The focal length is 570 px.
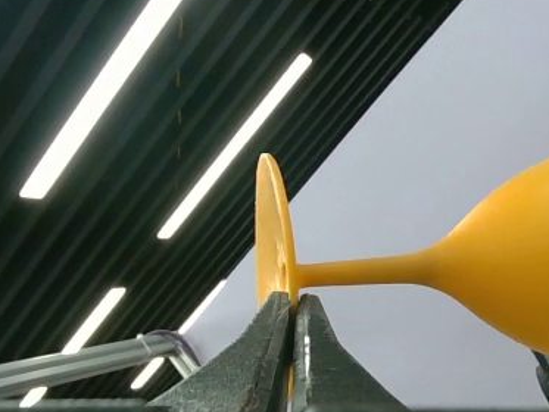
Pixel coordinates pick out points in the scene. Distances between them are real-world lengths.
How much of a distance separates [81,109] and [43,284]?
3.269ft

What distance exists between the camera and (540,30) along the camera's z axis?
75.4 cm

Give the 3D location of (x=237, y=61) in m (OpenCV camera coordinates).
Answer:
(-0.157, -0.641, 2.596)

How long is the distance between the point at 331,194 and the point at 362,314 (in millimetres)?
188

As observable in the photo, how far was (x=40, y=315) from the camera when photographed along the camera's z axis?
2.872 m

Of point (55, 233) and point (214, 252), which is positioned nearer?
point (55, 233)

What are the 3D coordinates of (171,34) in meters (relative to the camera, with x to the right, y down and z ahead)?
(-0.390, -0.655, 2.264)

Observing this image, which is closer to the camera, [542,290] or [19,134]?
[542,290]

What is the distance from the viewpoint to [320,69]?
3.045 meters

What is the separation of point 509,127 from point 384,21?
2565 millimetres

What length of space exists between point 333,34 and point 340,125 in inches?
28.28

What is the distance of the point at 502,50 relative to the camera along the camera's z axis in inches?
30.53

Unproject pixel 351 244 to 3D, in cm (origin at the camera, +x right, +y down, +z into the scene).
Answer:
(11.7, 5.9, 86.0)

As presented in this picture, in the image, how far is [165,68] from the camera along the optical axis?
2358mm

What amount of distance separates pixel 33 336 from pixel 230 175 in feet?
4.237

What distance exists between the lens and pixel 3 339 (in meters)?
2.783

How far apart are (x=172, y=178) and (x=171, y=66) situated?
65.8cm

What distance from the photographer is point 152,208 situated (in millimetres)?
2911

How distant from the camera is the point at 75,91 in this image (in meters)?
2.077

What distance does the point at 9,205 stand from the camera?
7.351 ft

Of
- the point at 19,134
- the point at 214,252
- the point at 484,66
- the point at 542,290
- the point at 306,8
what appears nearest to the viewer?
the point at 542,290

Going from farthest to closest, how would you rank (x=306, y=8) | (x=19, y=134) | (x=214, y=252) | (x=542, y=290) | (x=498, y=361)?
(x=214, y=252) → (x=306, y=8) → (x=19, y=134) → (x=498, y=361) → (x=542, y=290)

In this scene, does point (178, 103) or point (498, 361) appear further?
point (178, 103)
